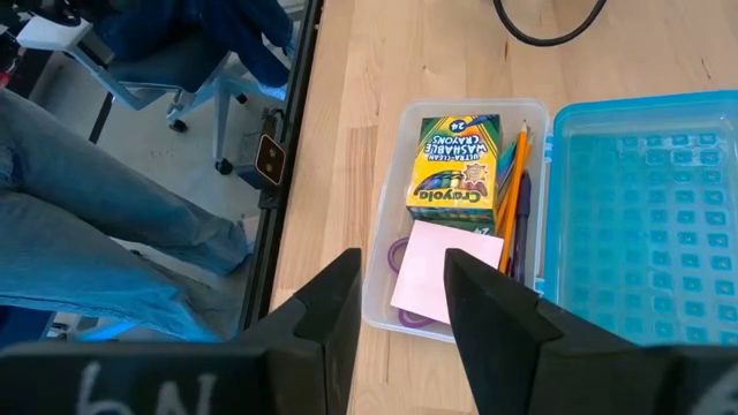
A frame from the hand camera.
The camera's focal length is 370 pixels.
Identify whether the orange pencil is left or right of the gripper in the image.
right

What's the approach distance from the fingertips to the orange pencil?
216 mm

how far to the pink notepad from the fingertips
209 mm

Is the yellow-green crayon box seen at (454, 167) beyond where the jaws end up after a 400 mm advance along their pointing direction? Return a boolean.
false

